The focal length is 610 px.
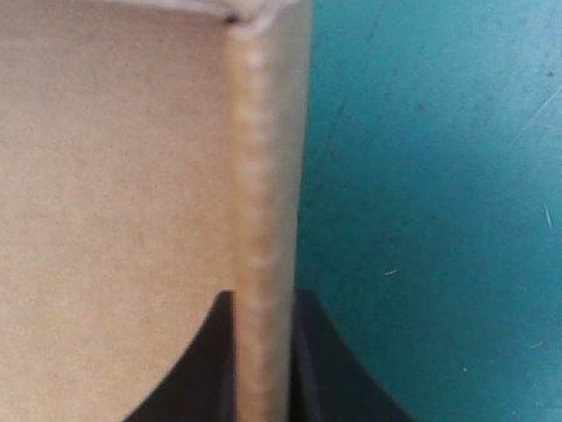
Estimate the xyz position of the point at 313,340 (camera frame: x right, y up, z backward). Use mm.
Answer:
(5, -21, -99)

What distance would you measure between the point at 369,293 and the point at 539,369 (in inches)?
2.88

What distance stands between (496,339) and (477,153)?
0.08 metres

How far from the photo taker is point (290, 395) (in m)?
0.10

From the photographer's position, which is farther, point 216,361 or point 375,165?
point 375,165

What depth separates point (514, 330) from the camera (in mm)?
252

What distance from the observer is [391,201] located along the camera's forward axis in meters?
0.28

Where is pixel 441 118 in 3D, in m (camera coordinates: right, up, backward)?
(0.069, 0.040, -0.266)

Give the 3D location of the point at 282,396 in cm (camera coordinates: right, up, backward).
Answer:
(0.0, -2.9, -10.0)

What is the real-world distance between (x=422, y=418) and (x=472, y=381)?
2.8 centimetres

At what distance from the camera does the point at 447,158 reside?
0.27 meters

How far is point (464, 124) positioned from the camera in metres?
0.26

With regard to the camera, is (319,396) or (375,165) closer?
(319,396)

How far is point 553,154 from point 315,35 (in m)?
0.12

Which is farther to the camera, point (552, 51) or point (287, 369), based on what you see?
point (552, 51)

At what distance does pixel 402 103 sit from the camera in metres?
0.27

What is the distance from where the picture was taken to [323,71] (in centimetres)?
29.3

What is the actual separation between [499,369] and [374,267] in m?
0.06

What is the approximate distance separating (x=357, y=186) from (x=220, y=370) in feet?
0.67

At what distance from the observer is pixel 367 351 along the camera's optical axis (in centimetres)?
28.2

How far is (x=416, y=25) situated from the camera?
0.889 feet
